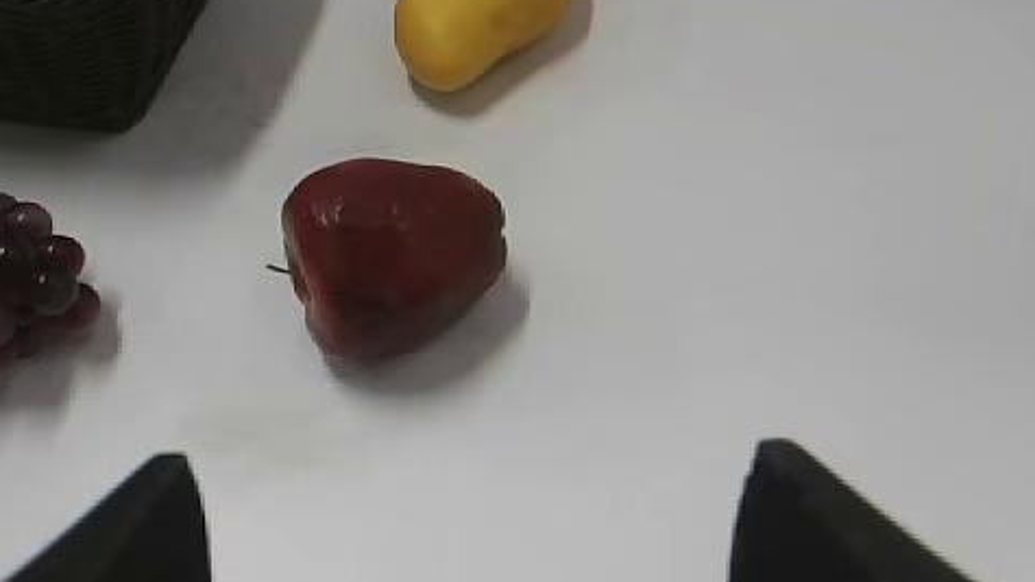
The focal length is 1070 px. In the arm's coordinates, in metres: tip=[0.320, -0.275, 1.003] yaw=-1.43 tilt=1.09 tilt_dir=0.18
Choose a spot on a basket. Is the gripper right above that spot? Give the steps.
Basket: pixel (29, 38)
Going straight down, the gripper lands: below the picture
Gap right in the picture ≈ -0.180 m
Gap up in the picture ≈ 0.290 m
Picture right, in the arm's axes = (cos(yaw), sin(yaw)) = (cos(-1.43), sin(-1.43)) = (0.140, -0.990)
Picture up, in the arm's axes = (-sin(yaw), cos(yaw)) = (0.990, 0.140)
Move = gap right × picture right + gap up × picture up = -0.180 × (0.140, -0.990) + 0.290 × (0.990, 0.140) = (0.262, 0.219) m
Goal = tip + move = (0.320, -0.275) + (0.262, 0.219) = (0.582, -0.056) m
Distance to move = √(0.262² + 0.219²) = 0.341 m
Lined up (within 0.02 m)? 0.341 ≥ 0.02, so no
